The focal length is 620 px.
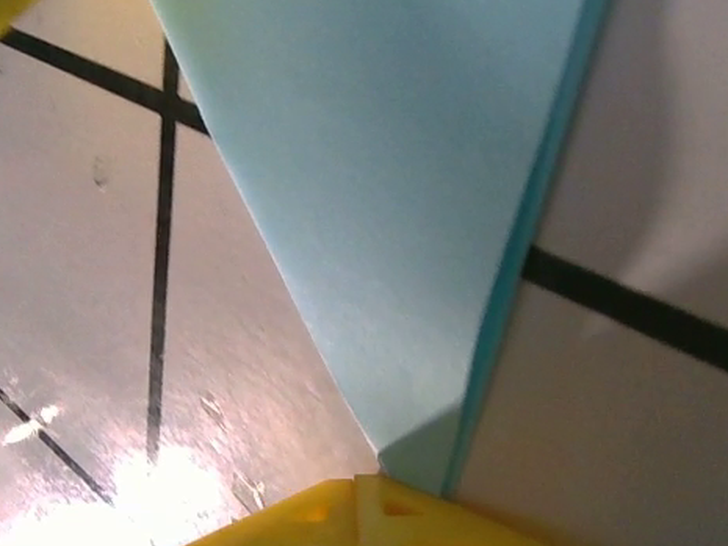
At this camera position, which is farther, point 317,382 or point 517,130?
point 317,382

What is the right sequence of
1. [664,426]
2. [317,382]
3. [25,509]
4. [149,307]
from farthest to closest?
[25,509]
[149,307]
[317,382]
[664,426]

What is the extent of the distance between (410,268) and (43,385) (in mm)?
117

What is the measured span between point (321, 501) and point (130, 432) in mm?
66

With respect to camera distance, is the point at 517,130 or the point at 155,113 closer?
the point at 517,130

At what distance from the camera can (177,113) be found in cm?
9.4

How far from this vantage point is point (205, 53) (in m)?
0.086

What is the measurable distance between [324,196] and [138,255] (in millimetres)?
47

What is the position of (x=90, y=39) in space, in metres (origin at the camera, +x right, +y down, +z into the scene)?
(-0.046, -0.039, 0.101)

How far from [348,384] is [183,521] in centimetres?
6.5

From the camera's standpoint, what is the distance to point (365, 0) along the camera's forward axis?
0.070m

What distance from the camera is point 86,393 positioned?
0.138 m

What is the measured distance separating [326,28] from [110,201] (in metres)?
0.058

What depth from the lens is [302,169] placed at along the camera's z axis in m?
0.082

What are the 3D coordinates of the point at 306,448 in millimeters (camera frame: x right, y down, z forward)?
(-9, 28, 98)

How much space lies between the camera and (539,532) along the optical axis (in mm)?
76

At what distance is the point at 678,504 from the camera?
65 mm

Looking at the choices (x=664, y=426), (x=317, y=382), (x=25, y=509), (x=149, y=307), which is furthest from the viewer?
(x=25, y=509)

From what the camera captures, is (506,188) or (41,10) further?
(41,10)

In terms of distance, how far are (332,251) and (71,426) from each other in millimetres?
102

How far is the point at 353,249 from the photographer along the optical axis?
0.081 meters

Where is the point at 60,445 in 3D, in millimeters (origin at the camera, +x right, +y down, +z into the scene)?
(-79, 45, 155)

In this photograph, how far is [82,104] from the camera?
108 mm
